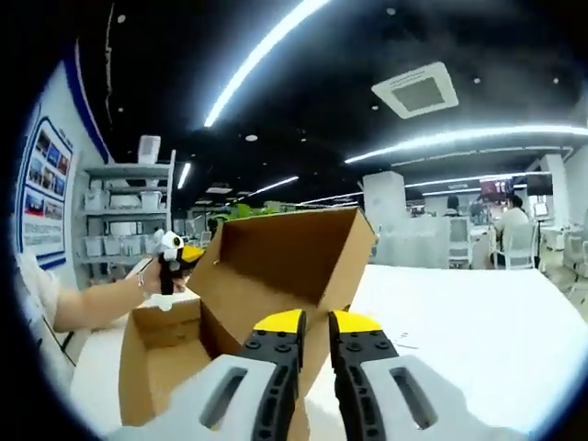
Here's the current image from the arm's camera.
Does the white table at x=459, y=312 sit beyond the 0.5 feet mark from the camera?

yep

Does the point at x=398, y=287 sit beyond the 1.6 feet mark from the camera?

yep

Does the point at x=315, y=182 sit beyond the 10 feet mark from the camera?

yep

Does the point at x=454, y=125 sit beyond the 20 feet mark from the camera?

nope

